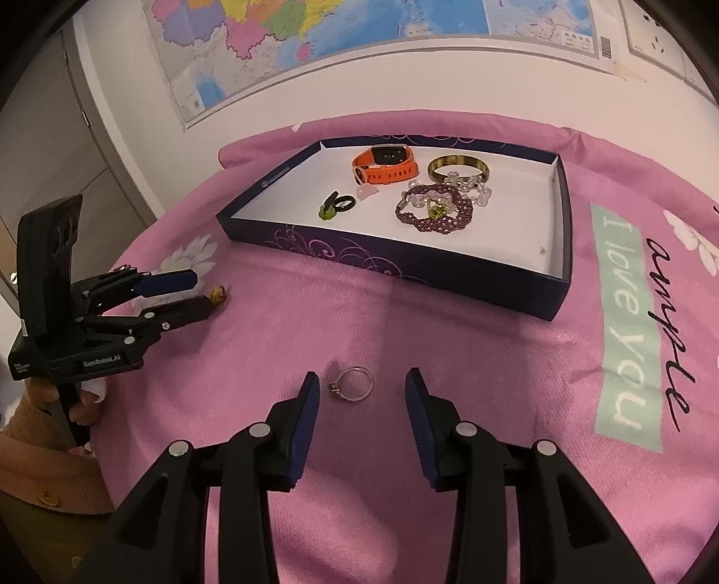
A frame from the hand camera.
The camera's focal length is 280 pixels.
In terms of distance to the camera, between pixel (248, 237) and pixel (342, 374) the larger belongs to pixel (248, 237).
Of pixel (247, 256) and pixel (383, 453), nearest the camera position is pixel (383, 453).
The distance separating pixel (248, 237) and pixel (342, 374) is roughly seventeen centimetres.
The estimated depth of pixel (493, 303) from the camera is fourteen centimetres.
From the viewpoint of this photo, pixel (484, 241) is seventeen centimetres away.
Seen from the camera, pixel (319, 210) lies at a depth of twenty-five centimetres.
